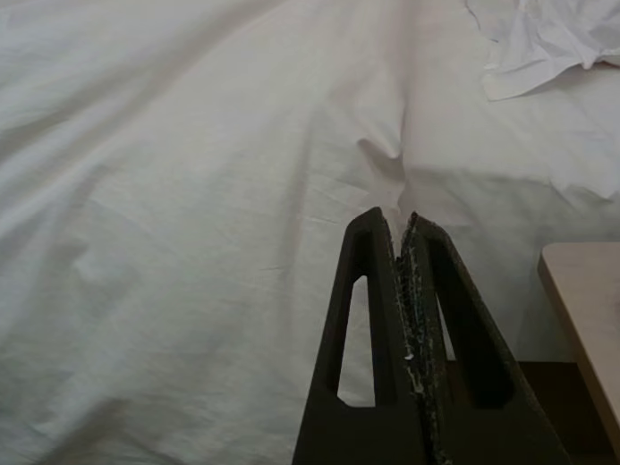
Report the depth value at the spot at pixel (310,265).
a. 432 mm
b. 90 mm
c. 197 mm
a
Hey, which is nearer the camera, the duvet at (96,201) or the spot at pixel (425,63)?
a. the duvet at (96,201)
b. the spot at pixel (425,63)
a
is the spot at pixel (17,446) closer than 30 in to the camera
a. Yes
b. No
a
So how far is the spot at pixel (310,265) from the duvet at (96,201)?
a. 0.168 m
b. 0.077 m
a
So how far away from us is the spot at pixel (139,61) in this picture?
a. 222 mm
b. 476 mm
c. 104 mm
b
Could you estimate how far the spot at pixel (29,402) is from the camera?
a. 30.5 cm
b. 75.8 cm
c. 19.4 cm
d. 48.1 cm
d
